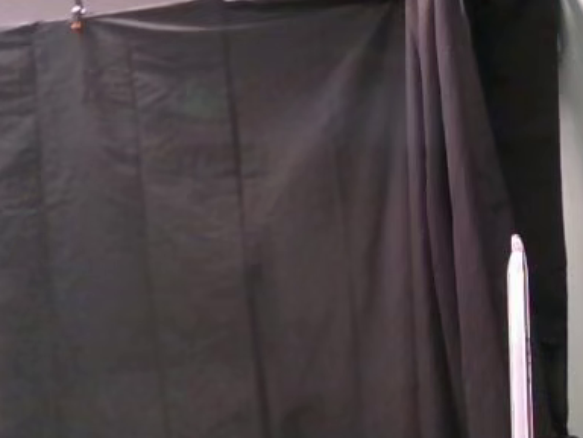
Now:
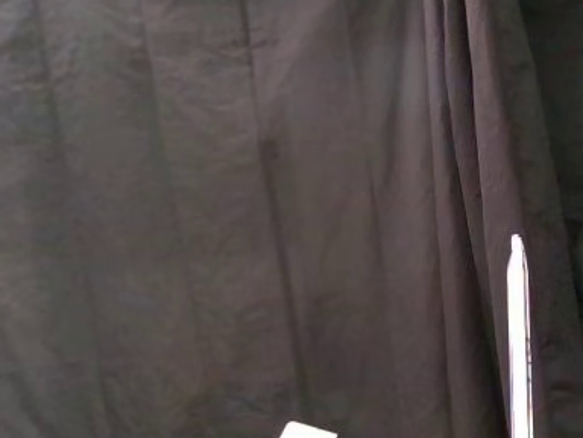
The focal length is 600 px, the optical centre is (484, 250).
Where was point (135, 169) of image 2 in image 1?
[119, 293]
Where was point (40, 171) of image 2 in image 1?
[22, 294]
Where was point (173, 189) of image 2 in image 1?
[156, 313]
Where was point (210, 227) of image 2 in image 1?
[189, 351]
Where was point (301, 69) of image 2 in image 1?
[288, 198]
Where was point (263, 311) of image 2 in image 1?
[238, 437]
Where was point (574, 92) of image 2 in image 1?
[548, 221]
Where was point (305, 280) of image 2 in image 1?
[283, 405]
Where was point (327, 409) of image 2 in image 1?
out of view
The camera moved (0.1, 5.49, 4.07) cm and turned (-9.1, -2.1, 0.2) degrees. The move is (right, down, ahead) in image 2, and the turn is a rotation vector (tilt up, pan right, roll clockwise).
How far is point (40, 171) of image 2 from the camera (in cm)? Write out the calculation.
Same point in image 1: (22, 294)
Lens distortion: too large to triangulate
Depth: about 111.7 cm
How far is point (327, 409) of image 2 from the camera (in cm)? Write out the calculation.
Same point in image 1: out of view, so can't triangulate
Depth: about 114.2 cm
